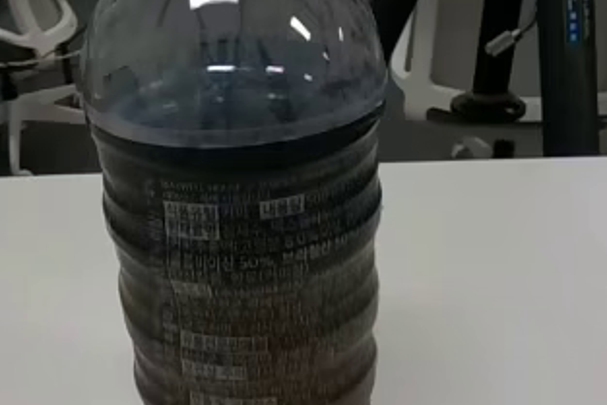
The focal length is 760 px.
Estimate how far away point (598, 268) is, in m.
0.31
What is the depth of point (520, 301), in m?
0.30
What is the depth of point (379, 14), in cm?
66.3
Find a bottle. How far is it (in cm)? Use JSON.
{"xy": [233, 105], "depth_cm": 14.5}
